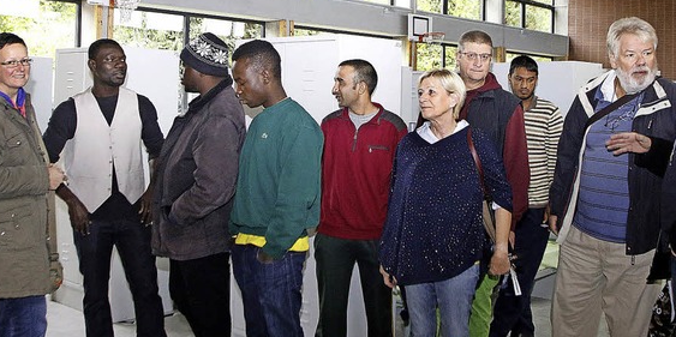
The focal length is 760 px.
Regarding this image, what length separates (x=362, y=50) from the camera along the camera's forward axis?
3.93 meters

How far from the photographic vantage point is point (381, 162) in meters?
3.51

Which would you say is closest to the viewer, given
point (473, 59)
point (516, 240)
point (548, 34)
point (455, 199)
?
point (455, 199)

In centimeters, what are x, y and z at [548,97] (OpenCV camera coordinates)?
(195, -66, 706)

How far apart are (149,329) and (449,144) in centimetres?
185

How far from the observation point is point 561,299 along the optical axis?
322cm

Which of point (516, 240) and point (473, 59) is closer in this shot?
point (473, 59)

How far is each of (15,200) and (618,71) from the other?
7.87ft

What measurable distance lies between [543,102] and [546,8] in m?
13.2

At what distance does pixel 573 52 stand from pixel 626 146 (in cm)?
1518

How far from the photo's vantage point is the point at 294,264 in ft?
9.97

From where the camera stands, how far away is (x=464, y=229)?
2.85 m

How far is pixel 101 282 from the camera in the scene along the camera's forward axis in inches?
146

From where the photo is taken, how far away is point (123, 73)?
376cm

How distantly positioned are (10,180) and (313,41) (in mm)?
1689

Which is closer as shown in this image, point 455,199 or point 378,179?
point 455,199

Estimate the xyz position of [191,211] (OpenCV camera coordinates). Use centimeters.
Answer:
(-59, 17, 307)

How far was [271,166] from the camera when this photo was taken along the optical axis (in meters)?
2.97

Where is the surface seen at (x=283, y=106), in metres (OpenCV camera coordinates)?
(-0.21, -0.25, 3.02)

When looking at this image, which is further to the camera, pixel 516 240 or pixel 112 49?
pixel 516 240

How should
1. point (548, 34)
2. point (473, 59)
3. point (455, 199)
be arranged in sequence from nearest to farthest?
point (455, 199)
point (473, 59)
point (548, 34)

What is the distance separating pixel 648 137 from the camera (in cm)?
284

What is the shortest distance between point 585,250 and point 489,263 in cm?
41
